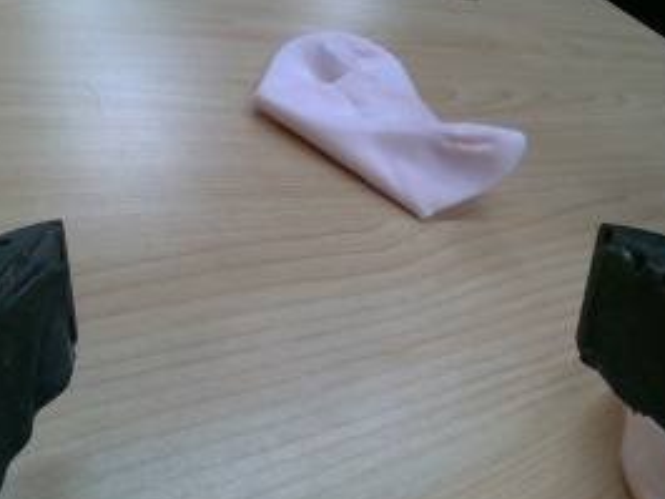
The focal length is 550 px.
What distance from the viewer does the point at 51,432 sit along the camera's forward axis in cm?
11.4

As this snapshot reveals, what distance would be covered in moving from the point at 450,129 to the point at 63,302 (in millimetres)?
174

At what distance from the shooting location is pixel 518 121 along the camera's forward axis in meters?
0.321

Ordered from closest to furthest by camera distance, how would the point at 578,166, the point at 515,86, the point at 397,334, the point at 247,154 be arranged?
the point at 397,334, the point at 247,154, the point at 578,166, the point at 515,86

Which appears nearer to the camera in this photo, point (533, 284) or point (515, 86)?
point (533, 284)

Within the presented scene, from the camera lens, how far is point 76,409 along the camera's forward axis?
4.71 inches

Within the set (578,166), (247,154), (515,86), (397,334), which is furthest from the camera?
(515,86)

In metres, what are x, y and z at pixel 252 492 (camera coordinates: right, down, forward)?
(-0.018, 0.055, 0.123)

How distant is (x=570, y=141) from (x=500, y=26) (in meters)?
0.158

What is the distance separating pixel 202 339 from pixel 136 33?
17.0cm

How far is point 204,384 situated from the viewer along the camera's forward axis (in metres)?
0.136

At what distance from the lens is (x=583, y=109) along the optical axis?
14.52 inches

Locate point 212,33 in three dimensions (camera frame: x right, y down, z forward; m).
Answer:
(-0.061, -0.110, 0.268)

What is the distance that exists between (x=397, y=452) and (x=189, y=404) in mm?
55

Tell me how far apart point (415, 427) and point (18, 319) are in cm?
11.2

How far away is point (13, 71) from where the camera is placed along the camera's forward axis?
0.193m

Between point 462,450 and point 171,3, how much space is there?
25.2 cm

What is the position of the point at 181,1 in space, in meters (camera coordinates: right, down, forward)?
(-0.082, -0.135, 0.283)

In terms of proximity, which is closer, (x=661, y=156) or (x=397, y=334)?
(x=397, y=334)

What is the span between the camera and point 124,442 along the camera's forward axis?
0.119 meters

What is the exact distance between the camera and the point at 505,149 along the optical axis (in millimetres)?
220

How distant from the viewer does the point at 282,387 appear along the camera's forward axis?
0.475 ft

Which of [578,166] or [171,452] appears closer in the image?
[171,452]
